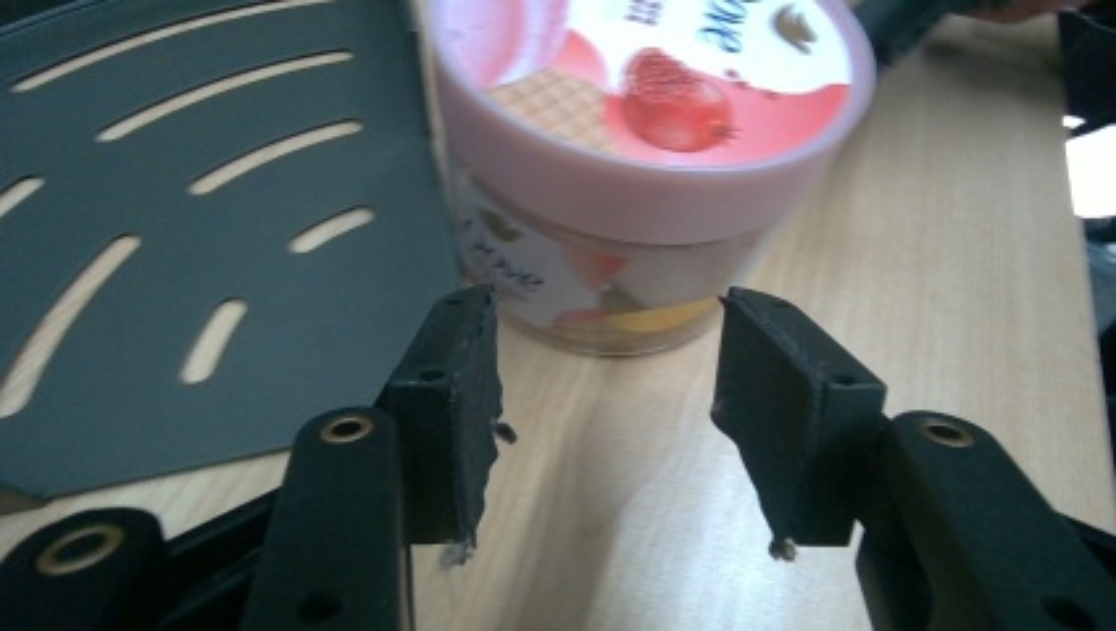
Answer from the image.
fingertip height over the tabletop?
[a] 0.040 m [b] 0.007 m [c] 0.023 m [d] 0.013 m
a
